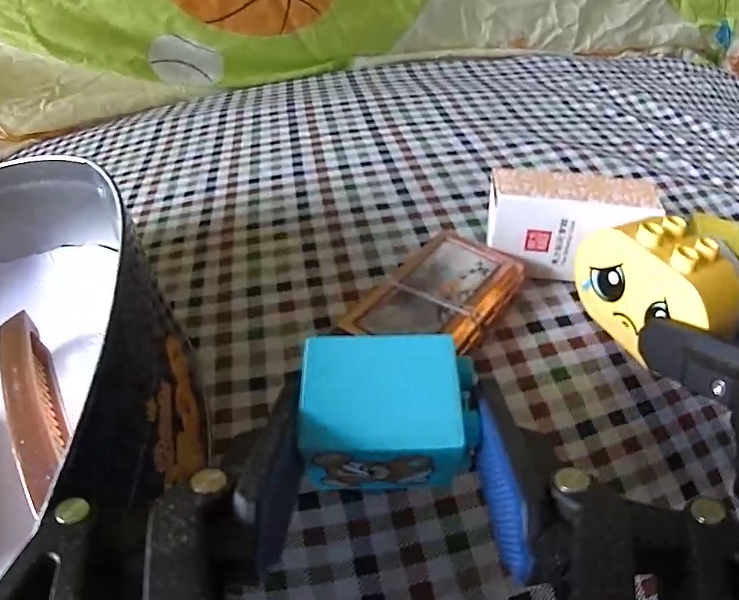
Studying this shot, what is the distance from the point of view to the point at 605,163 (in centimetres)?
26.8

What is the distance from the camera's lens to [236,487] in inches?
3.11

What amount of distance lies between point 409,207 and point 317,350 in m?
0.146

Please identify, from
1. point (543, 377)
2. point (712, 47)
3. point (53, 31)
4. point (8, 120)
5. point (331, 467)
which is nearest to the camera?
point (331, 467)

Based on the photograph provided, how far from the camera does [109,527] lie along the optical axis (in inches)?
2.79

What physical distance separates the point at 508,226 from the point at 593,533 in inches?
5.63

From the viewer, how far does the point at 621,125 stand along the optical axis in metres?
0.319

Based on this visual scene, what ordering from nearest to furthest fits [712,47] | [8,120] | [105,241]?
[105,241] < [8,120] < [712,47]

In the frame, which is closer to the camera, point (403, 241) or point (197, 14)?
point (403, 241)

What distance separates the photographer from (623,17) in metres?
0.397

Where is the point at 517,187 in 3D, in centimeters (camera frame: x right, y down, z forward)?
(6.1, -4.6, 18.2)

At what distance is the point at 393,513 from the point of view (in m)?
0.134

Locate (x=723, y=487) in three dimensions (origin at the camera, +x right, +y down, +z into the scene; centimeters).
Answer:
(12.4, 6.9, 12.1)

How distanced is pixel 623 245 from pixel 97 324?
0.701 ft

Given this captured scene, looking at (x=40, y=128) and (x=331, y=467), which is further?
(x=40, y=128)

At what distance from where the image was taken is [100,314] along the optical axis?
0.188 m

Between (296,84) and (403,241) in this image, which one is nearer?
(403,241)

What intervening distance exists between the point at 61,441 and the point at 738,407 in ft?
0.656

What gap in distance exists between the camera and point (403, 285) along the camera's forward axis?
18.0 cm

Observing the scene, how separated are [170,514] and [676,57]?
64.4 cm

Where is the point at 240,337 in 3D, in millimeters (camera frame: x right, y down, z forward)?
(-53, 16, 188)

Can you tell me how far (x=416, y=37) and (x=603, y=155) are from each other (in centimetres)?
21.8

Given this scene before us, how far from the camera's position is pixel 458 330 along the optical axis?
6.42 inches
